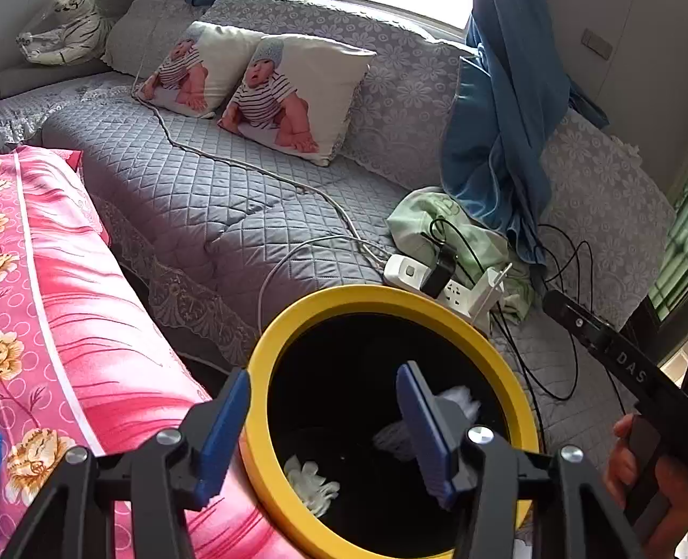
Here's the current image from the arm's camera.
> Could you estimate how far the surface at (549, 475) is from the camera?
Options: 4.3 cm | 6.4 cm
6.4 cm
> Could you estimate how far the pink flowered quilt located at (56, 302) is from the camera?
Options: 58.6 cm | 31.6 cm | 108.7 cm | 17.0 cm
17.0 cm
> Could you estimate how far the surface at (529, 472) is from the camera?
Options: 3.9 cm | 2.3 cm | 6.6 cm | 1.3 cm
6.6 cm
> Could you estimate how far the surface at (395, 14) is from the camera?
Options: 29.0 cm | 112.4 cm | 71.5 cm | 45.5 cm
112.4 cm
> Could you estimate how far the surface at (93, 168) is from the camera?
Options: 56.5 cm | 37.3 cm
56.5 cm
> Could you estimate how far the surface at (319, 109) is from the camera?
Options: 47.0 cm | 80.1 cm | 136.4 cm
80.1 cm
